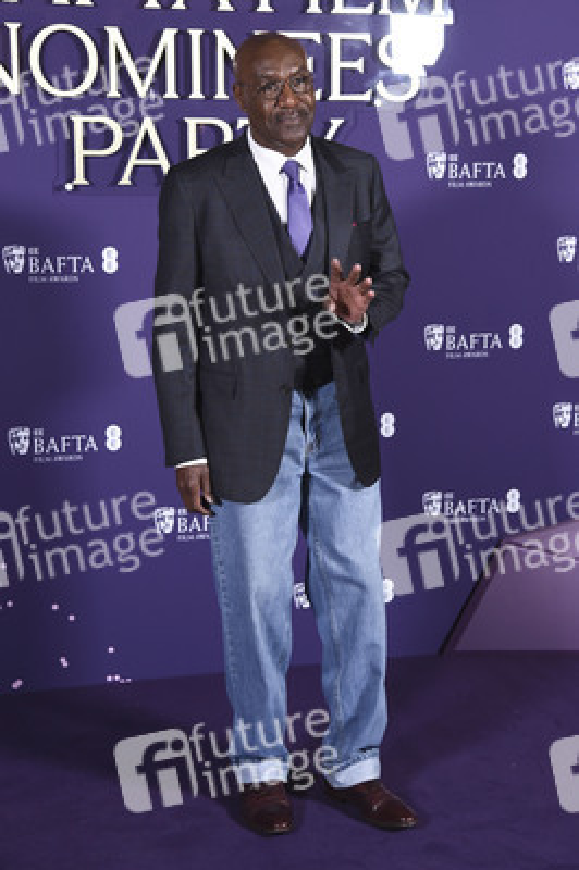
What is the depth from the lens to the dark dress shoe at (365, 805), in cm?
322.0
